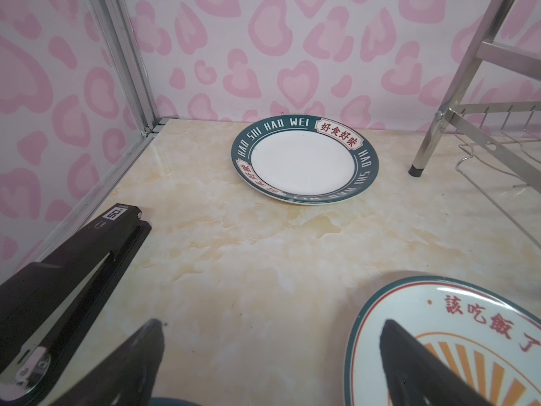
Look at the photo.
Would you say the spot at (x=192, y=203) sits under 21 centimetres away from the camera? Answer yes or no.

No.

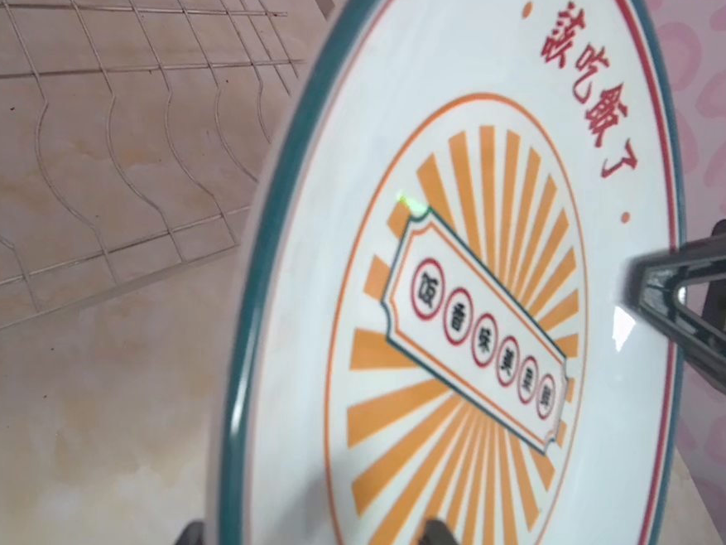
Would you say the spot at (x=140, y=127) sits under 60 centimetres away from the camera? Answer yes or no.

Yes.

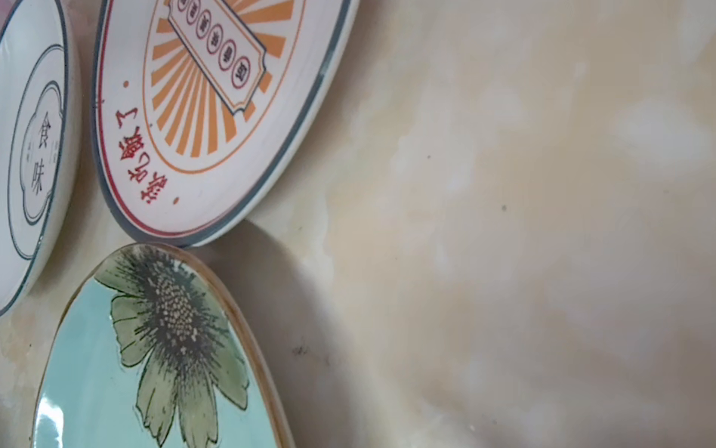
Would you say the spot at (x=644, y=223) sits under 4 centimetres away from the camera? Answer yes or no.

No.

